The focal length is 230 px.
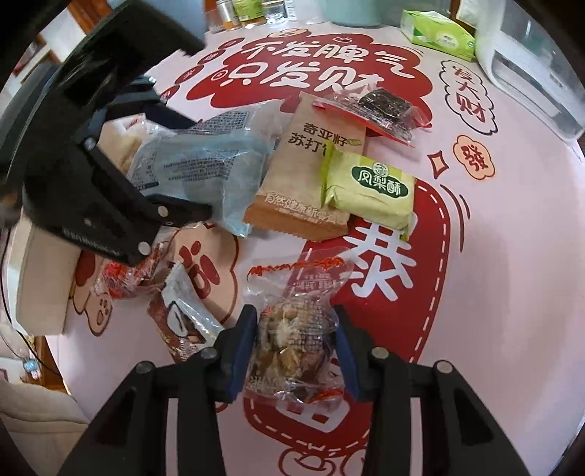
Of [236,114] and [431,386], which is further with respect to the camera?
[236,114]

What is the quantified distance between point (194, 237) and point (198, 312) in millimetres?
61

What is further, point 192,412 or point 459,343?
point 459,343

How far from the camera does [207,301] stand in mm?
146

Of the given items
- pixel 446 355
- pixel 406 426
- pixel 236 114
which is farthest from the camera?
pixel 236 114

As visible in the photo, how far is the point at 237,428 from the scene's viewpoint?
0.116 metres

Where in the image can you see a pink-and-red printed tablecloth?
(512,256)

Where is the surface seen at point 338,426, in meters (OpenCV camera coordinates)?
(0.029, 0.110, 0.108)

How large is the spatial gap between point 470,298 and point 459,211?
6.5 cm

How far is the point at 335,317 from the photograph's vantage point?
0.347 ft

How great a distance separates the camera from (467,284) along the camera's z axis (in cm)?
11.9

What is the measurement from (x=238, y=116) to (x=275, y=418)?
20.9cm

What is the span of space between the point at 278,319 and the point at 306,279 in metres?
0.034

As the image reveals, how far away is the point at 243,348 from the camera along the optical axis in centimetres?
8.6

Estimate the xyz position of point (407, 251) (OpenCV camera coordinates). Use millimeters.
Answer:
(75, 0, 133)

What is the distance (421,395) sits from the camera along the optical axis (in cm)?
6.2

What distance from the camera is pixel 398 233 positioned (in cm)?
13.8

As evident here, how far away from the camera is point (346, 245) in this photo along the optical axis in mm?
141
